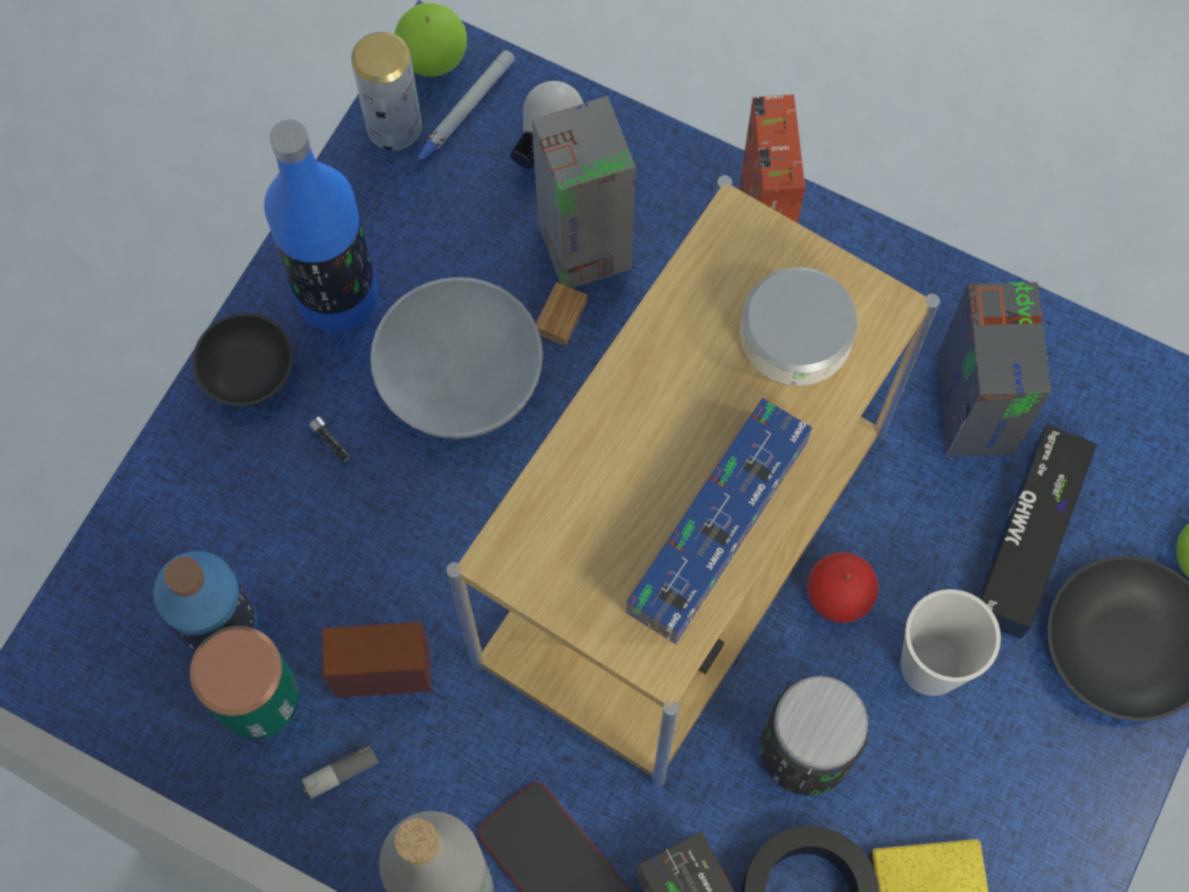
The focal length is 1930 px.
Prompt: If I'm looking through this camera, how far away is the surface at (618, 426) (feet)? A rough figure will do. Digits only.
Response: 5

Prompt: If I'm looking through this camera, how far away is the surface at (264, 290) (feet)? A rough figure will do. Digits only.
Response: 6

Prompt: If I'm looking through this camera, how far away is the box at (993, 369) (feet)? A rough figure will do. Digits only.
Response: 5

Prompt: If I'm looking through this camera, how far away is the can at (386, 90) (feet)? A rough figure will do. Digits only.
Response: 6

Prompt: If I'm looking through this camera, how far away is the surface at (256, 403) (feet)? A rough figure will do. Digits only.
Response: 6

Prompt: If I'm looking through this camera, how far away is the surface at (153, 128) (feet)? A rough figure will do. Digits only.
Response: 9

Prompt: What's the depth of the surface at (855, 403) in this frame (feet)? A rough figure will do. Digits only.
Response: 5

